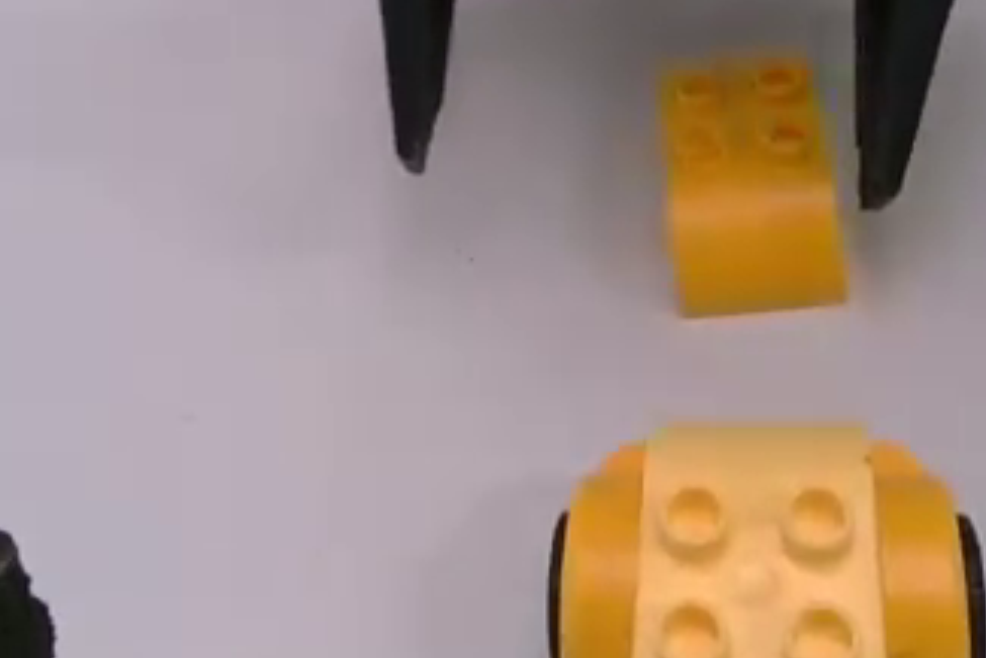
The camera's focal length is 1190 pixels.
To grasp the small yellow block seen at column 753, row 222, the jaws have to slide right.
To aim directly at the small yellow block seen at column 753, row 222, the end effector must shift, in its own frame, down.
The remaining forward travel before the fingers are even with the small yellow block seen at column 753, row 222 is 12.3 centimetres.
